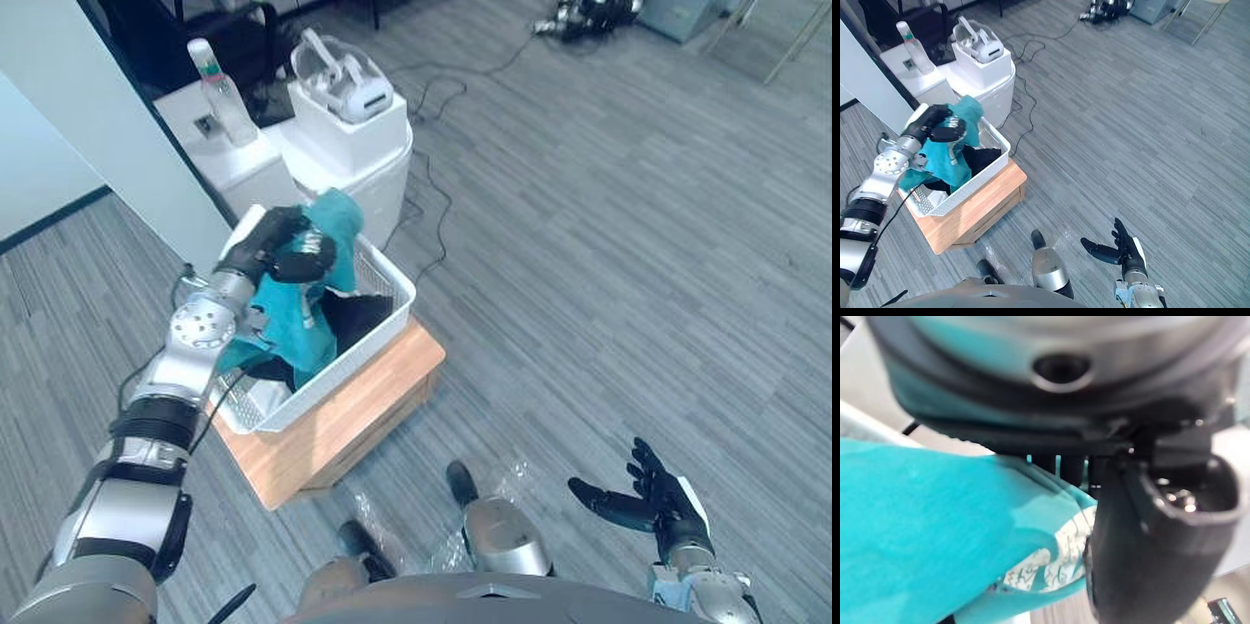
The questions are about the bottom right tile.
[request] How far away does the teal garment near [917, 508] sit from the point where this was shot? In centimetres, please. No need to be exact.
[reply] 8
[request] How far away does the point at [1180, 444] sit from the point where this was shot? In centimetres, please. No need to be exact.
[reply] 5
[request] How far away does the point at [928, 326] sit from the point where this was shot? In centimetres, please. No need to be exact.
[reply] 4
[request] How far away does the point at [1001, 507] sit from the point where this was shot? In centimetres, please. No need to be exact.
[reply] 9
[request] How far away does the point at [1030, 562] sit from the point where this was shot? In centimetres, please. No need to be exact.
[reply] 9
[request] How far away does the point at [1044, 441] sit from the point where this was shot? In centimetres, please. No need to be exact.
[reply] 6
